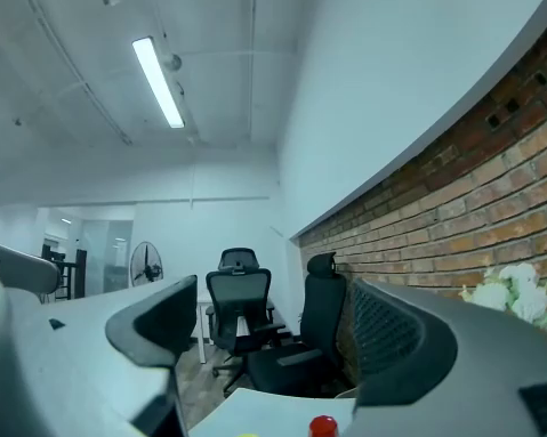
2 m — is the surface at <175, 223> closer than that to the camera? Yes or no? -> No
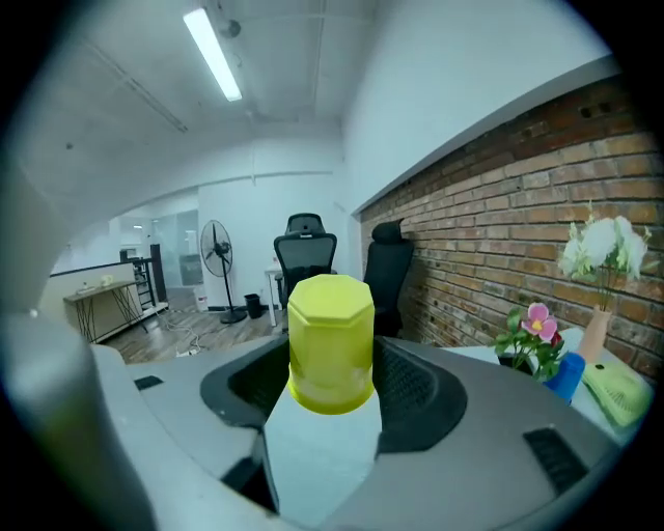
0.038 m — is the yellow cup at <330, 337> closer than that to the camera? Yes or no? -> No
